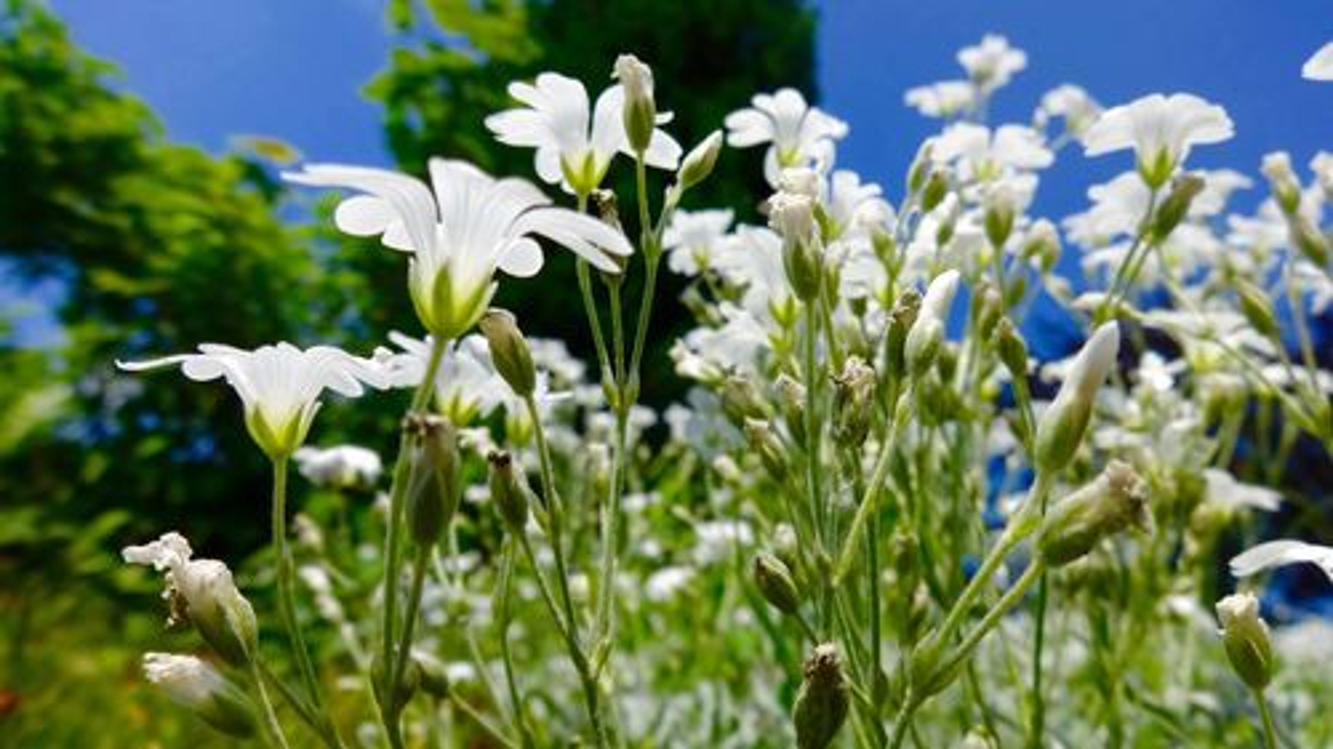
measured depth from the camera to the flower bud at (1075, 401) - 136 mm
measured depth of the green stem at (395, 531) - 122 mm
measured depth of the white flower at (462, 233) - 135 mm
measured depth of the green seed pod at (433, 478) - 123 mm
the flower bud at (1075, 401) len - 12 mm
